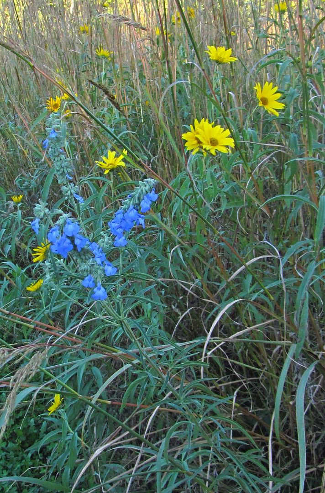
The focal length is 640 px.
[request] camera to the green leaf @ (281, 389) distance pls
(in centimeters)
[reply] 76.0
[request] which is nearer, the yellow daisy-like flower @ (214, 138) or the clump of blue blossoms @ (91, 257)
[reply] clump of blue blossoms
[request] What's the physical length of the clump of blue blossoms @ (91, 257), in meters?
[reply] 0.103
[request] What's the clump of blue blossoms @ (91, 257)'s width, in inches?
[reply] 1.7
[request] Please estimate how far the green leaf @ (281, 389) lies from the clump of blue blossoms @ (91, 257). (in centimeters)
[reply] 28.0
